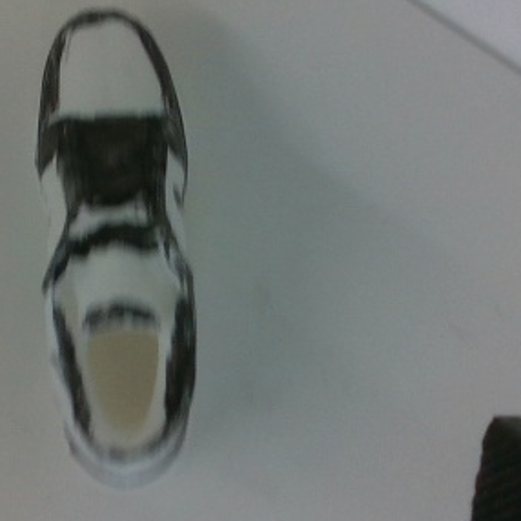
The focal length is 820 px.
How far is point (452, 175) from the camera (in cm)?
33.3
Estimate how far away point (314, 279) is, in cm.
32.4
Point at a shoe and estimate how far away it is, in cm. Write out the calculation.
Position in the image: (113, 153)
Opposite edges: (52, 251), (183, 245)
Apparent size = sqrt((183 - 52)^2 + (251 - 245)^2) = 131 px
Real size: about 4.2 cm
Depth = focal length * real size / apparent size = 820 * 4.2 / 131 = 26.3 cm
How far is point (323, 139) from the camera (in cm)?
33.3
